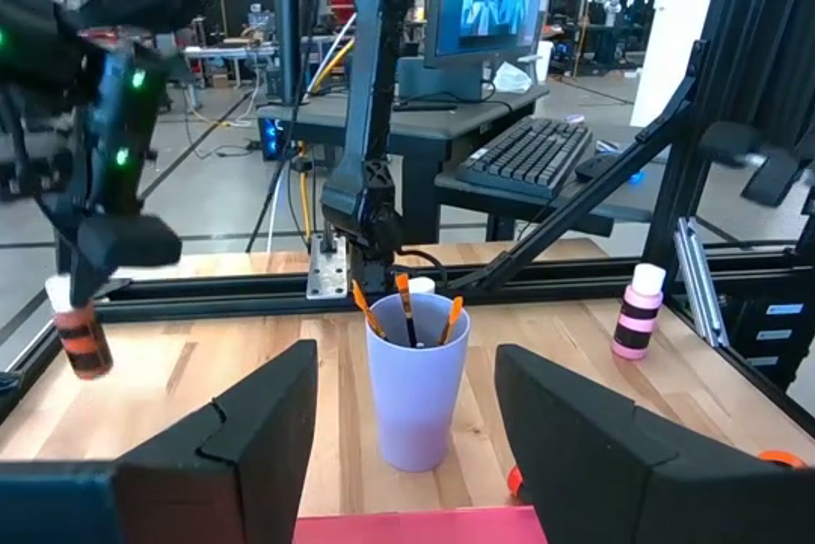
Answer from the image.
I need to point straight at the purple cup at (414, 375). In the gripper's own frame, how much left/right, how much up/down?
right: 25 millimeters, down: 127 millimeters
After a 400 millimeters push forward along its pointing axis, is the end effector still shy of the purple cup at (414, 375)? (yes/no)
no
